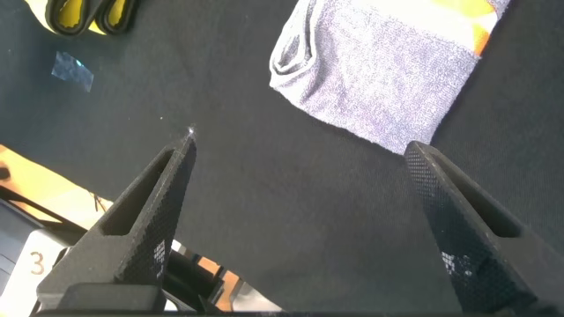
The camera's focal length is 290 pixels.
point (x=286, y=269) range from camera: 35.5 cm
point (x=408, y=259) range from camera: 31.9 cm
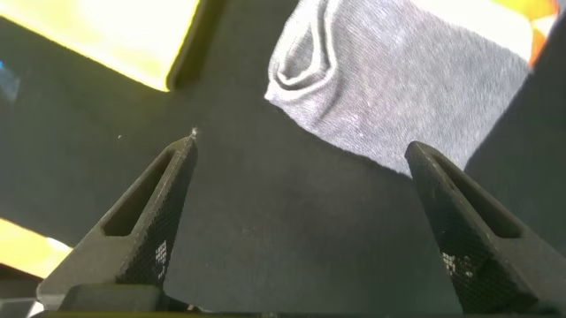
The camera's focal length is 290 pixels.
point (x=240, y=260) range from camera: 28.9 cm
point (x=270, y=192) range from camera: 26.8 cm
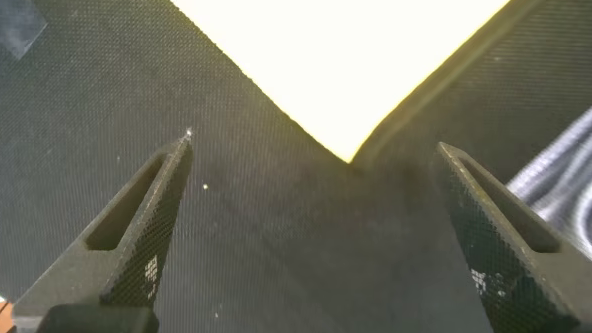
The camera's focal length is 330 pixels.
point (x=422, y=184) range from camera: 16.9 cm
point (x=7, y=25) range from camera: 14.2 cm
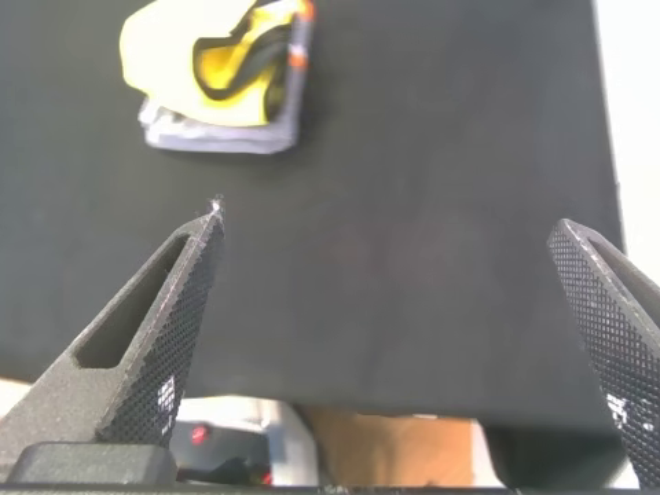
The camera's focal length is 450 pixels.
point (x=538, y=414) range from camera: 38.2 cm
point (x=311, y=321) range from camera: 43.3 cm
